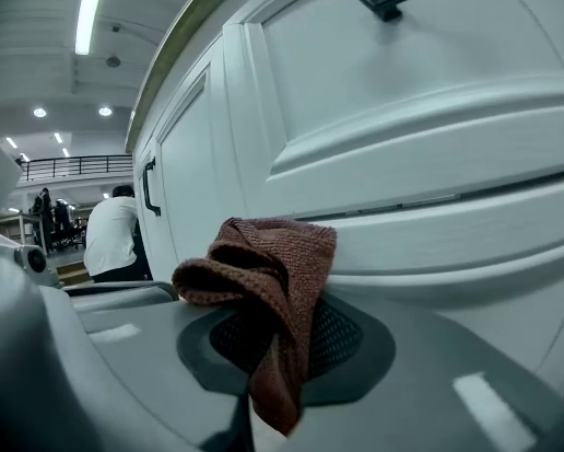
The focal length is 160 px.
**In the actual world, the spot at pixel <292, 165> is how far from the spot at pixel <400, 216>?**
around 0.069 meters

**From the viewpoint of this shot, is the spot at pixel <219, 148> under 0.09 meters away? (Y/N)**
N

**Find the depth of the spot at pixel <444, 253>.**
around 0.059 meters

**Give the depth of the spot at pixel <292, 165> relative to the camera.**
around 0.099 meters

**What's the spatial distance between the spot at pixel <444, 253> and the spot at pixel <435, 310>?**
around 0.041 meters

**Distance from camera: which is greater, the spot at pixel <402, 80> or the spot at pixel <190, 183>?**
the spot at pixel <190, 183>

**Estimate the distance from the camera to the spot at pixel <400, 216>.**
around 0.069 meters

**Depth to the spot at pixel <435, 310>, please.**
around 0.071 meters

